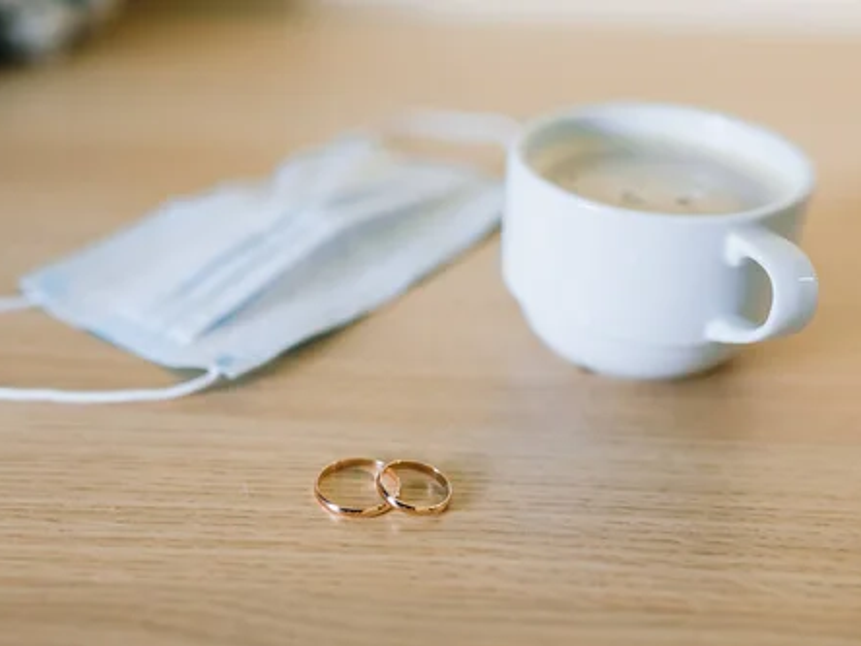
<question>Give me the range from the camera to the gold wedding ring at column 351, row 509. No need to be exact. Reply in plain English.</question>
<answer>The distance between the lens and the gold wedding ring at column 351, row 509 is 0.43 meters.</answer>
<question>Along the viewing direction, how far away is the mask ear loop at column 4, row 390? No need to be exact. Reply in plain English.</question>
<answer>In camera coordinates, the mask ear loop at column 4, row 390 has a depth of 0.47 meters.</answer>
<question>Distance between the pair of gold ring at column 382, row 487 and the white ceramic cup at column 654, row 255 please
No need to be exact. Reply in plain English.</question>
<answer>The straight-line distance between the pair of gold ring at column 382, row 487 and the white ceramic cup at column 654, row 255 is 0.09 meters.</answer>
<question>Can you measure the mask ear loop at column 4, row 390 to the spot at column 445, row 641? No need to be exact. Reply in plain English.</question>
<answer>A string stretched from the mask ear loop at column 4, row 390 to the spot at column 445, row 641 would measure 0.15 meters.</answer>
